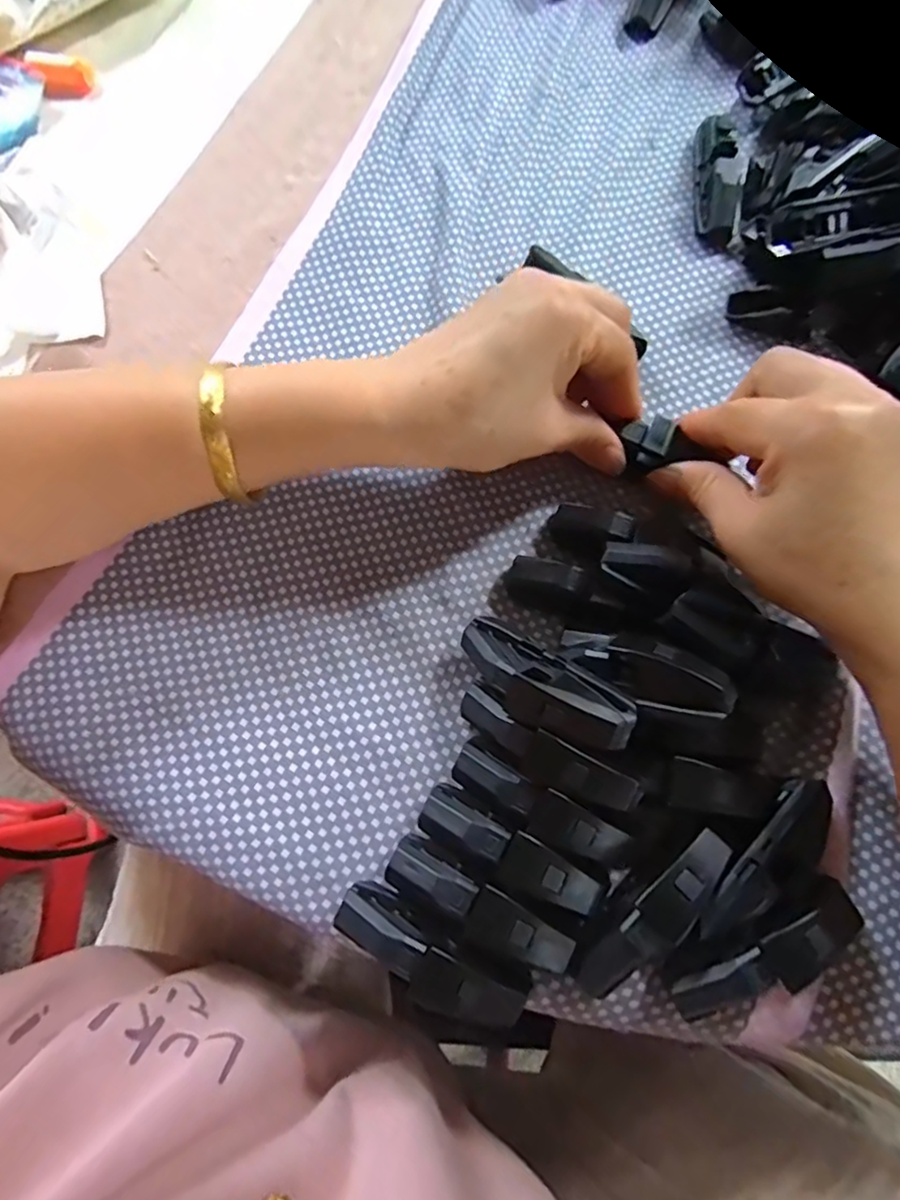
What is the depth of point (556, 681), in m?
0.216
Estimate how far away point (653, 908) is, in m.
0.209
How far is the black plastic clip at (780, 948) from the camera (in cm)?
21.4
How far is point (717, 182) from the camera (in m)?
0.299
